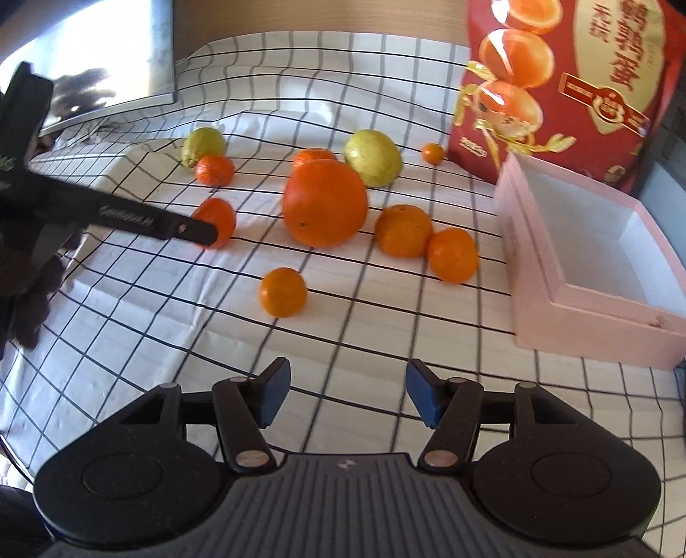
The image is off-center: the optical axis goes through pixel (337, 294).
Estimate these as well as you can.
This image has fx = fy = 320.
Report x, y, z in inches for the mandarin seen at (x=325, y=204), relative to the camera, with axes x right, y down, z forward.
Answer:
(-0.6, -2.4, 8.7)
